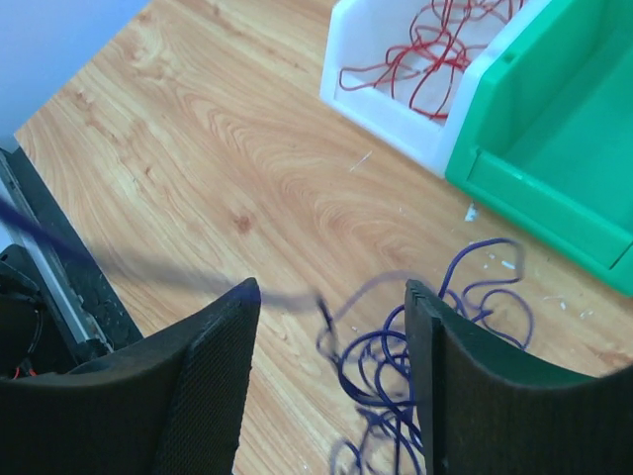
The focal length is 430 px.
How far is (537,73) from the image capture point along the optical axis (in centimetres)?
23.7

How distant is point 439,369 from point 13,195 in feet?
1.744

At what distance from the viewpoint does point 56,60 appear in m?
0.540

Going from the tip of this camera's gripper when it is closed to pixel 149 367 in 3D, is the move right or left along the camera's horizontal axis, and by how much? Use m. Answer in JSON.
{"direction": "left", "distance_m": 0.035}

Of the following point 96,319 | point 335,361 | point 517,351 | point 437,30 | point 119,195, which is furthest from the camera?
point 119,195

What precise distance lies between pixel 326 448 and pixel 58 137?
43.9cm

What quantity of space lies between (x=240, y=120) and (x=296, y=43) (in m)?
0.093

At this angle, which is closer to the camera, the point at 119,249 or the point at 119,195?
the point at 119,249

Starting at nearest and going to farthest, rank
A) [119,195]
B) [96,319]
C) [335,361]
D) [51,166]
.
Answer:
[335,361]
[96,319]
[119,195]
[51,166]

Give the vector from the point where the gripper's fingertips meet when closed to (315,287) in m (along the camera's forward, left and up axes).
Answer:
(0.149, 0.006, -0.016)

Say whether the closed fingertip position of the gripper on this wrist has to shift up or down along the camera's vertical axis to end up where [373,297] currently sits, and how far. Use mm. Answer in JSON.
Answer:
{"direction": "down", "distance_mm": 21}

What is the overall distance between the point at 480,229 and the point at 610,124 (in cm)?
10.8

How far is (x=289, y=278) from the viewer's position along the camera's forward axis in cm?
30.9

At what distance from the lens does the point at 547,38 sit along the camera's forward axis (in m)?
0.220

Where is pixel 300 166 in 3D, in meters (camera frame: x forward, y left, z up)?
(0.344, 0.012, 0.057)

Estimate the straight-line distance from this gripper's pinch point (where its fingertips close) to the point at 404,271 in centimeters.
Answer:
13.9

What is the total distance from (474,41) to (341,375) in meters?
0.270

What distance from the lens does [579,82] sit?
275 mm

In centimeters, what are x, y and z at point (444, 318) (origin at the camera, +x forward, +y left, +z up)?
(10.2, -3.1, -2.0)

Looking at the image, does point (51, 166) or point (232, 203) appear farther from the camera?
point (51, 166)

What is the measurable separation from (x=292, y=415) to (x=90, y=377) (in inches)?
8.80

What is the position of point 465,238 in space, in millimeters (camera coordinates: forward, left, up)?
(270, -97, -1)

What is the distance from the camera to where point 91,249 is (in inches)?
15.69

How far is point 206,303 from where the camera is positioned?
32.8 cm

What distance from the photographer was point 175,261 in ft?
1.166

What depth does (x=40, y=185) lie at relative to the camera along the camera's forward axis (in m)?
0.469

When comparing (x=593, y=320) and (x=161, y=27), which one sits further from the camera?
(x=161, y=27)
